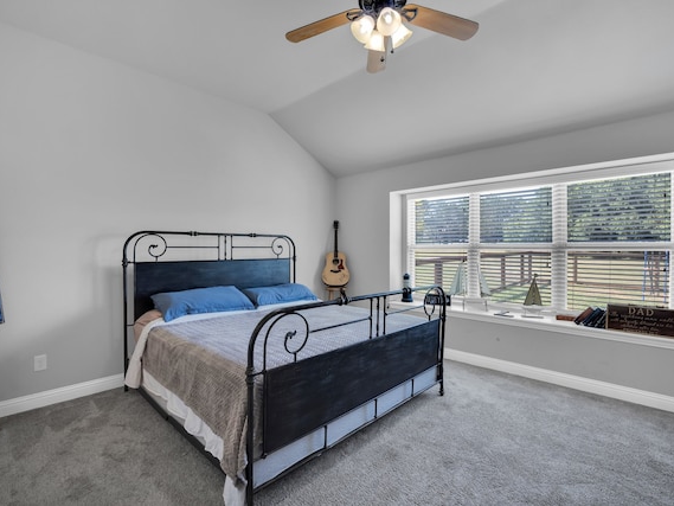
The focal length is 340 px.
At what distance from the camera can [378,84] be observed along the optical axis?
3058 mm

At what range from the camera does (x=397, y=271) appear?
4285 millimetres

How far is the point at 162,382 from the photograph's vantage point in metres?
2.23

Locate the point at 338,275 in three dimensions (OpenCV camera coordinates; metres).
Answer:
(0.02, 0.29, 4.46)

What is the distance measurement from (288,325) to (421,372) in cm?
105

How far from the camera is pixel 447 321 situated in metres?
3.68

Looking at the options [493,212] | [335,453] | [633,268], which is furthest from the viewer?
[493,212]

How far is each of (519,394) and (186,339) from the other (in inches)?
101

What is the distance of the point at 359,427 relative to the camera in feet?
6.76

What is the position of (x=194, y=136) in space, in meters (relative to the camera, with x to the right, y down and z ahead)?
(-1.38, -1.13, 3.36)

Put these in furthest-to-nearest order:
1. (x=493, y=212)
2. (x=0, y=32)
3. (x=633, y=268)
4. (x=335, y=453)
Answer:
(x=493, y=212), (x=633, y=268), (x=0, y=32), (x=335, y=453)

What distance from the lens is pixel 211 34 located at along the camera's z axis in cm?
258

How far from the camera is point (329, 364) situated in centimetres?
180

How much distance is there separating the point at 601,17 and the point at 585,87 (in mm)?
507

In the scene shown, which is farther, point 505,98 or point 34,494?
point 505,98

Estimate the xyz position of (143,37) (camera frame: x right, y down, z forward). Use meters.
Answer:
(-1.46, -1.63, 2.60)

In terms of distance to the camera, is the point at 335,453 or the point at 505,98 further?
the point at 505,98

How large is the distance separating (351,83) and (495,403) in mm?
2950

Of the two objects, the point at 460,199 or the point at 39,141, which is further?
the point at 460,199

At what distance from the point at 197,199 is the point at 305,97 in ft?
4.89

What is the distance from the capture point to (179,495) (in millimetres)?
1642

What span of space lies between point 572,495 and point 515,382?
1442mm

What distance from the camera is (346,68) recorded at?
9.73ft
